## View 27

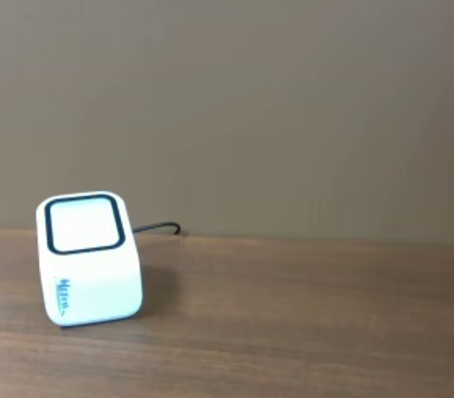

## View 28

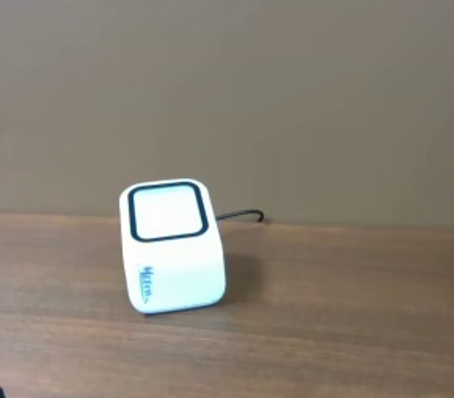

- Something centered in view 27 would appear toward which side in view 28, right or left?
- Right
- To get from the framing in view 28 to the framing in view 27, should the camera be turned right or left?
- Right
